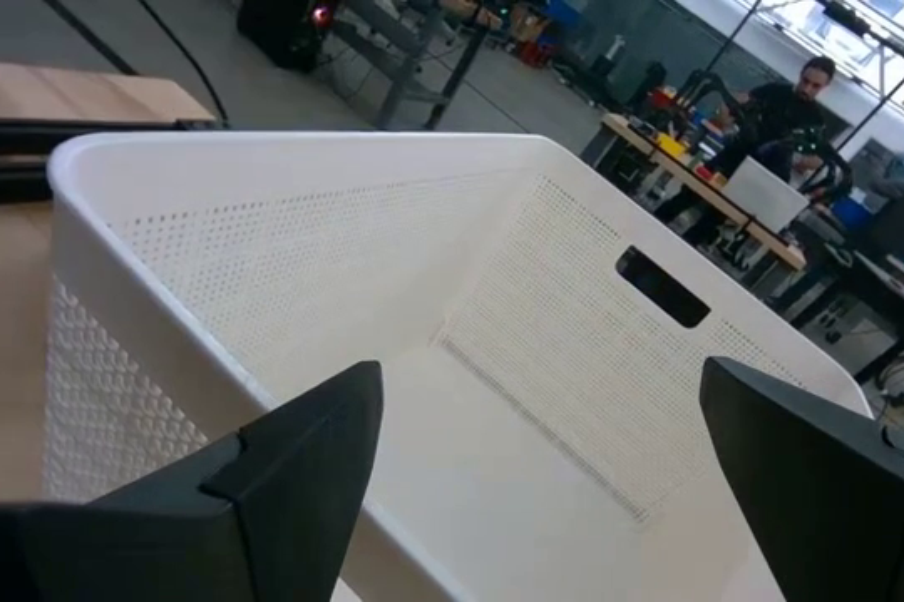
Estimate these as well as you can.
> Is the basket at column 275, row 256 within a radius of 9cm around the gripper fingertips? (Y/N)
N
